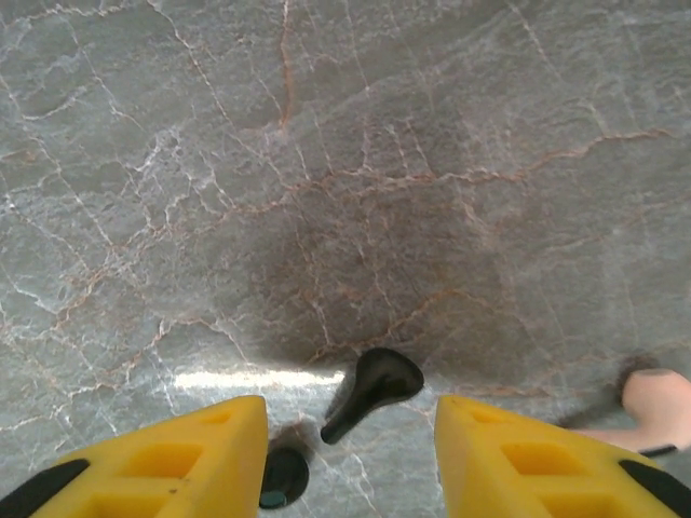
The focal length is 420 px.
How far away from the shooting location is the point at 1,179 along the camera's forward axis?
0.106 metres

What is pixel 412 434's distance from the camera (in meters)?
0.111

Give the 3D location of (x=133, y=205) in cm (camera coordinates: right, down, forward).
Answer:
(-5.4, -1.2, 10.4)

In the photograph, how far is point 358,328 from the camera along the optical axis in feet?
0.347

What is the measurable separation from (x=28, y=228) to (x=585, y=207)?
137 mm

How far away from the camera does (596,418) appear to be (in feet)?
0.344

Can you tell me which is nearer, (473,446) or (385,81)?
(473,446)

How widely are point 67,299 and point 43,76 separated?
0.056 meters

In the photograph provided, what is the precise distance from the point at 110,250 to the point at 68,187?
19 millimetres

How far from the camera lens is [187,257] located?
106 millimetres

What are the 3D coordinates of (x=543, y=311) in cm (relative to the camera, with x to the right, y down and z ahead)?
(4.6, 1.3, 10.0)

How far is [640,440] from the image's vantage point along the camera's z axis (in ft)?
0.306

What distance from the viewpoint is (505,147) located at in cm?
9.3

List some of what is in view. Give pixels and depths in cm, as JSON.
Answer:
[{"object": "pale pink stemmed earbud", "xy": [653, 394], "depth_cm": 9.5}, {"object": "tiny black stemmed wireless earbud", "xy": [373, 392], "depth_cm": 10.1}]

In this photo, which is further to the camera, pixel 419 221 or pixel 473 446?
pixel 419 221

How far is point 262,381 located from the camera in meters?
0.112

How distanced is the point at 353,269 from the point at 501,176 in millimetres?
40
